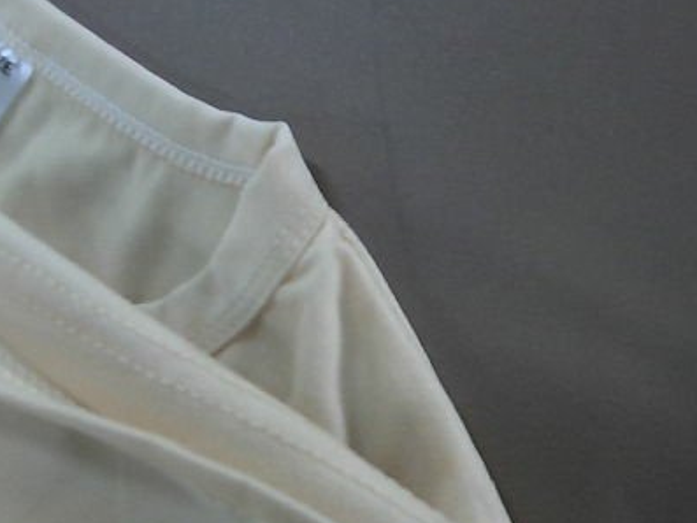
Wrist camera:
- Give me the range from the camera to the surface at [406, 264].
- 178 mm
- Give me the range from the camera to the surface at [360, 158].
- 185 mm
- Give me the range from the camera to the surface at [313, 195].
- 178 mm
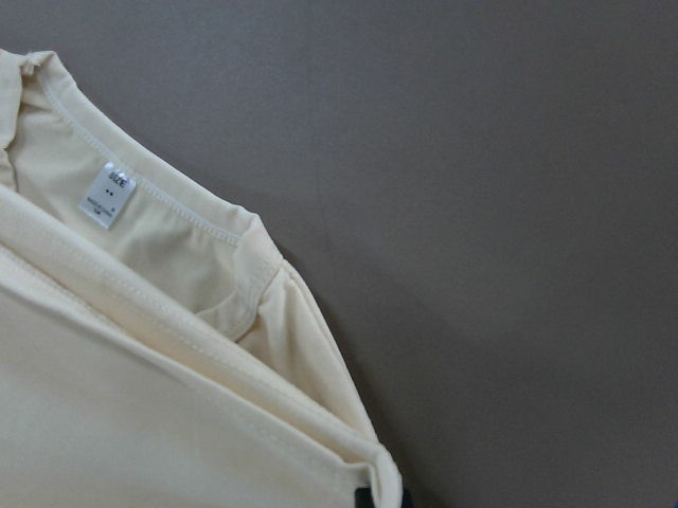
- Give me the range from the camera to the surface at [587, 106].
- 195 mm
- Give me the range from the camera to the surface at [531, 83].
- 201 mm
- Give me the range from the camera to the surface at [183, 153].
- 230 mm
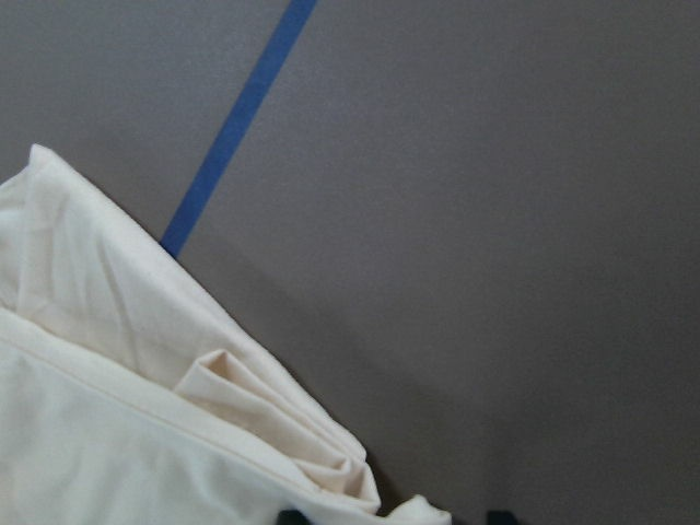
- Give me the range from the camera to the surface at [340, 257].
- 178 mm
- Give me the range from the camera to the surface at [66, 336].
- 188 mm
- Give me the range from the camera to the surface at [609, 483].
- 148 mm
